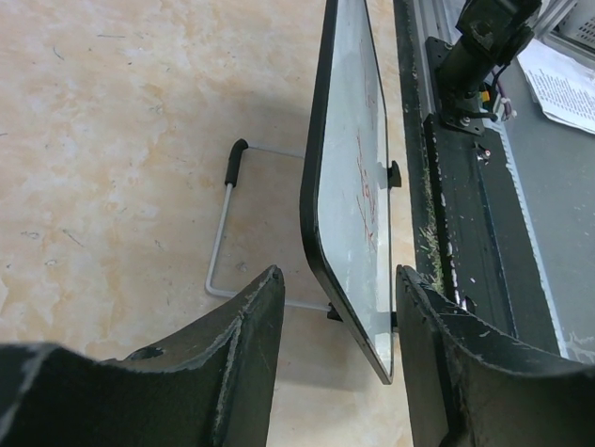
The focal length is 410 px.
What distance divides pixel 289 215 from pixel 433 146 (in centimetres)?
23.2

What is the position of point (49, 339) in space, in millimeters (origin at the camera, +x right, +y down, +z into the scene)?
(-153, 72, 267)

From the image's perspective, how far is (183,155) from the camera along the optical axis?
1.212ft

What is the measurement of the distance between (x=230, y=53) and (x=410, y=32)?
1.093ft

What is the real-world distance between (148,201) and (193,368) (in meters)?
0.297

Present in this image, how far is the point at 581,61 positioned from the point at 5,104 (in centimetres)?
96.3

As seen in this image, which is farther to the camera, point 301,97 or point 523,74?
point 523,74

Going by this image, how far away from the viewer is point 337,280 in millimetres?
153

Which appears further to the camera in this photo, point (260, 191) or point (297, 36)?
point (297, 36)

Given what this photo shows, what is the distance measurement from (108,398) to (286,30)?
0.541 m

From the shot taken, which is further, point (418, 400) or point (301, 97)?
point (301, 97)

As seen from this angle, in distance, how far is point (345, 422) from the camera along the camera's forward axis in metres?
0.292

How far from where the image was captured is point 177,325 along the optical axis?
293mm

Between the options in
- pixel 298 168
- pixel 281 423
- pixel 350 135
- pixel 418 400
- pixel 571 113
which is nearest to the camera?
pixel 418 400

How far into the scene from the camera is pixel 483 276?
0.404m

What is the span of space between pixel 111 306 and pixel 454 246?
318 mm

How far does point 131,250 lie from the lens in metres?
0.311

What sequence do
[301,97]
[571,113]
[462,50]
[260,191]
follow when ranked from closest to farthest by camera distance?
[260,191]
[301,97]
[462,50]
[571,113]

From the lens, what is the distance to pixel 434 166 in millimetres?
476

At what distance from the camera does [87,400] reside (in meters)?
0.040

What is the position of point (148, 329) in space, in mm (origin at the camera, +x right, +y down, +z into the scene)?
(-101, 72, 286)

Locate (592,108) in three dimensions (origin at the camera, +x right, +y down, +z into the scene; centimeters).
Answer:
(53.2, -20.8, 67.5)

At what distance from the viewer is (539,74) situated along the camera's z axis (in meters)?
0.673
